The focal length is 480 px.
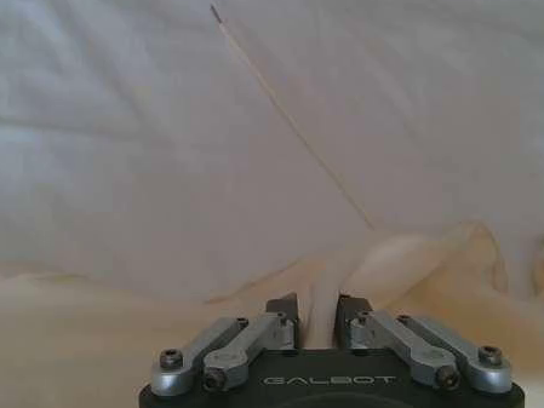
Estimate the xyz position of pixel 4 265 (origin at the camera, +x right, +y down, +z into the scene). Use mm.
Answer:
(-120, 28, 218)

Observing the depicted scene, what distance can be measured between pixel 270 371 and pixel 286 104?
0.774 ft

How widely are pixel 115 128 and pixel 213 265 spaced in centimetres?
10.0

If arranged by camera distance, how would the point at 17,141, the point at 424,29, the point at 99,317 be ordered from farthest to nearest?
1. the point at 424,29
2. the point at 17,141
3. the point at 99,317

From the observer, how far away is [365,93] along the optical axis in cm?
37.9

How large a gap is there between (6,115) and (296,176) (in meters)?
0.17

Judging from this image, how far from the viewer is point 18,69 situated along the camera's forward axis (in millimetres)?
272

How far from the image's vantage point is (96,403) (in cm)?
20.6

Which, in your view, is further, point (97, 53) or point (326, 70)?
point (326, 70)

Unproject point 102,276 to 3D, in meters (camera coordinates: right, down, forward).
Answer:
(-0.081, 0.035, 0.233)

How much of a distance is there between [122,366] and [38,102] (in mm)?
153

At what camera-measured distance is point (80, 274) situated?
231 millimetres

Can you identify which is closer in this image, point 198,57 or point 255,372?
point 255,372

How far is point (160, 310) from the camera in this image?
23.2cm

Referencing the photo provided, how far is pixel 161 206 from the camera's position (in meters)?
0.26

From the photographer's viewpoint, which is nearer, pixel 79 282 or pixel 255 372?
pixel 255 372

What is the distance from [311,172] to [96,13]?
0.18 metres

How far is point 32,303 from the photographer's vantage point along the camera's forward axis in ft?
0.69

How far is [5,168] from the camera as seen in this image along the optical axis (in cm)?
24.2

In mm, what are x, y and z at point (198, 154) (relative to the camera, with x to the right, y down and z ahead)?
(-44, -30, 289)

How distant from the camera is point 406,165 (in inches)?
14.07

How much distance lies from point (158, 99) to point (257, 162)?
0.07 metres

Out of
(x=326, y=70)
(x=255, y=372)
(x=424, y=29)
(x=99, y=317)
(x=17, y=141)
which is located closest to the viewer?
(x=255, y=372)
